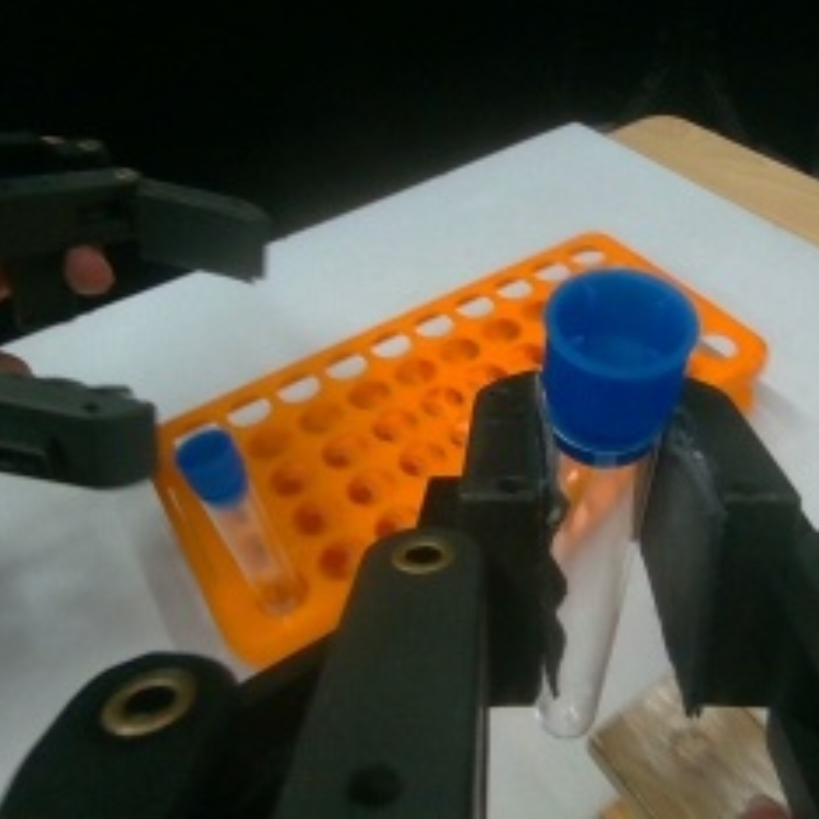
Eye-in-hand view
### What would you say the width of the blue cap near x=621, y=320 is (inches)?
0.5 inches

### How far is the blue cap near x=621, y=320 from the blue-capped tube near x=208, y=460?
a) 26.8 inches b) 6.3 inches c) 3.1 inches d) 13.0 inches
b

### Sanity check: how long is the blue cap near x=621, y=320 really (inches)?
0.7 inches

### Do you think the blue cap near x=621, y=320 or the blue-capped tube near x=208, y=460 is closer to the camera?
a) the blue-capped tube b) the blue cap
b

